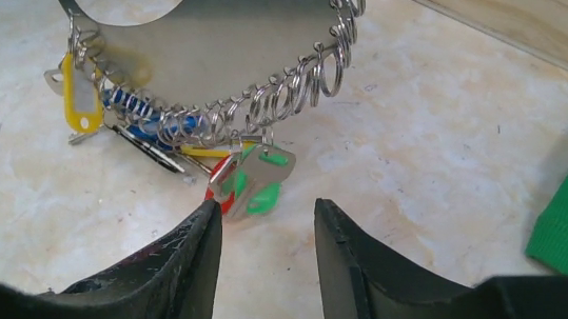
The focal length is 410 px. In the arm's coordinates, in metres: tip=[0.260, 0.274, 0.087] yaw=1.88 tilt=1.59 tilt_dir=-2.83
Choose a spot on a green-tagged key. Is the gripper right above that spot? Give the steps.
Green-tagged key: at (256, 187)
Going straight down, the gripper lands at: (268, 293)
Offset right in the image ≈ -0.008 m
Offset up in the image ≈ 0.045 m
Image right, in the arm's axes = (cos(yaw), sin(yaw)) = (cos(1.88), sin(1.88)) = (-0.304, 0.953)
Image up, in the arm's axes = (-sin(yaw), cos(yaw)) = (-0.953, -0.304)
Move = offset right * image right + offset up * image up = -0.008 * (-0.304, 0.953) + 0.045 * (-0.953, -0.304) = (-0.040, -0.021) m
New position = tip + move = (0.260, 0.274) + (-0.040, -0.021) = (0.220, 0.253) m
Distance to move = sqrt((-0.040)^2 + (-0.021)^2) = 0.045 m
Lined up (within 0.02 m)? 0.045 >= 0.02, so no
